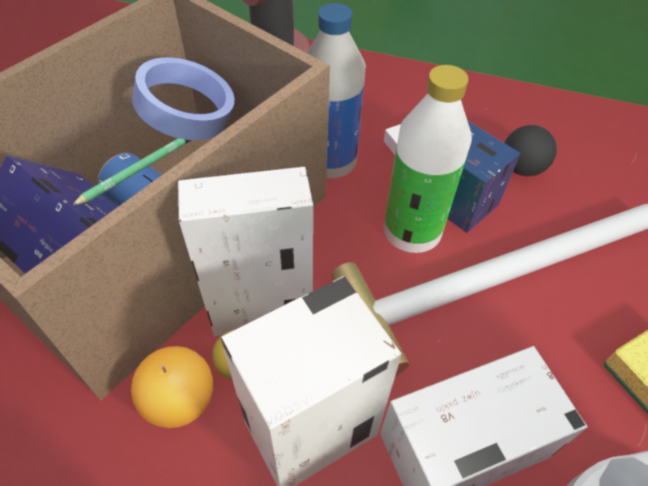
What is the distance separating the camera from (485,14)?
1910mm

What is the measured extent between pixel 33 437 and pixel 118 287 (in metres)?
0.16

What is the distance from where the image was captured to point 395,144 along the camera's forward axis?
0.64 metres

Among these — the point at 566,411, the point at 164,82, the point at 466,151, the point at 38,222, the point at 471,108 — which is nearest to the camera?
the point at 566,411

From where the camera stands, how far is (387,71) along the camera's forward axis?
29.40 inches

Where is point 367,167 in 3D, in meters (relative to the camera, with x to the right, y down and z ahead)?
(0.050, -0.087, 0.642)

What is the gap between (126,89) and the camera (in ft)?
1.85

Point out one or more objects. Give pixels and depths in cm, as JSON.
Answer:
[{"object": "box", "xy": [312, 379], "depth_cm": 32.5}, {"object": "bottle", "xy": [342, 86], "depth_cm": 53.0}]

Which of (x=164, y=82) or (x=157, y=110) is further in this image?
(x=164, y=82)

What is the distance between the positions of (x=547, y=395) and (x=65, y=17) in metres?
0.80

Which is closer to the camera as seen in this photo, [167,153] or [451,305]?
[167,153]

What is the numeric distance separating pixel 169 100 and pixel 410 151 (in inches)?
11.59

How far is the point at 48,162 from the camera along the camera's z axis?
53.5 centimetres

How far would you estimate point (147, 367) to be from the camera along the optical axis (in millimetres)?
434

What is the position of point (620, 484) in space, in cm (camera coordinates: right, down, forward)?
(17.1, 14.0, 32.3)

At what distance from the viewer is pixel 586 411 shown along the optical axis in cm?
47.7

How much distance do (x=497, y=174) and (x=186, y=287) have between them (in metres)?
0.31

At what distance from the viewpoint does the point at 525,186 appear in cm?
62.9
